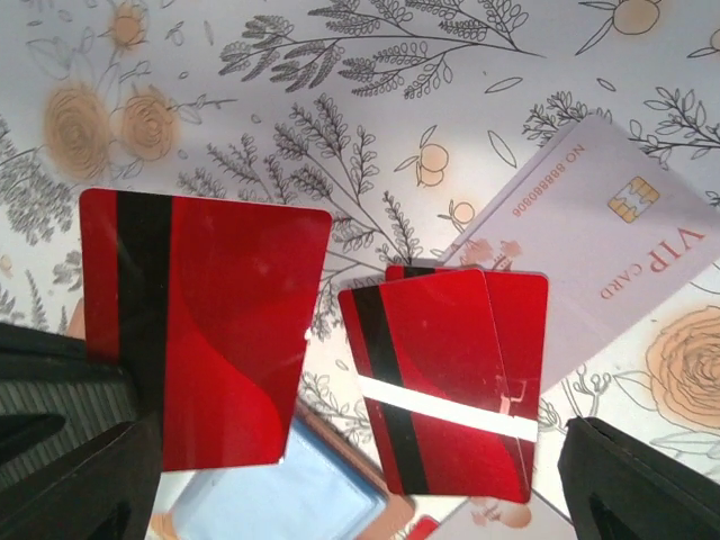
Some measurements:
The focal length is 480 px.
Is the gripper's right side, from the camera's view, the side facing the pale VIP card seen at [595, 219]? Yes
Which side edge of the image is the tucked red card seen at [420, 321] not nearer to than the pale VIP card seen at [595, 219], right or left? Right
